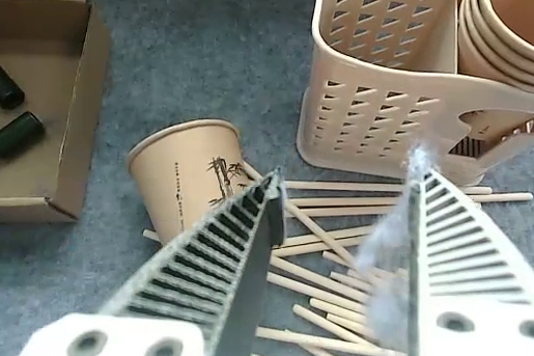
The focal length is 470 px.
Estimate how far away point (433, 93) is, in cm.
22.1
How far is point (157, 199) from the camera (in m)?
0.271
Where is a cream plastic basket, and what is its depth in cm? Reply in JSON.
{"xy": [387, 90], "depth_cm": 22.6}
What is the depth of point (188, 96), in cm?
36.8
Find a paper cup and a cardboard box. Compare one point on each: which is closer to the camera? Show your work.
Paper cup: at (187, 168), depth: about 27.0 cm
Cardboard box: at (49, 39), depth: about 37.6 cm
Compare the depths: 27.0 < 37.6
Closer to the camera: paper cup
